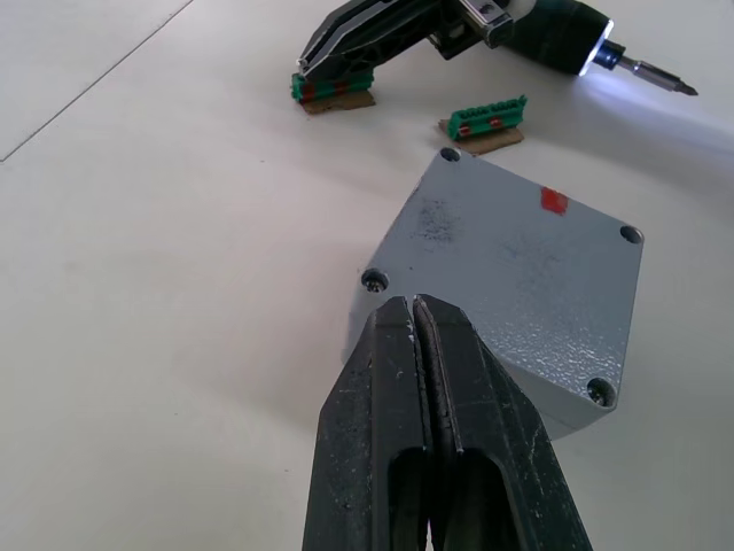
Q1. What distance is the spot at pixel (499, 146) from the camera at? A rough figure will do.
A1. ~0.24 m.

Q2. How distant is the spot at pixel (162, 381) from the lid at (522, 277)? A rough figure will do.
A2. ~0.12 m.

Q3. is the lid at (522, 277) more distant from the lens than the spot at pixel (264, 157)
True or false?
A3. False.

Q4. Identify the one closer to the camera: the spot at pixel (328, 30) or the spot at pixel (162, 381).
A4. The spot at pixel (162, 381).

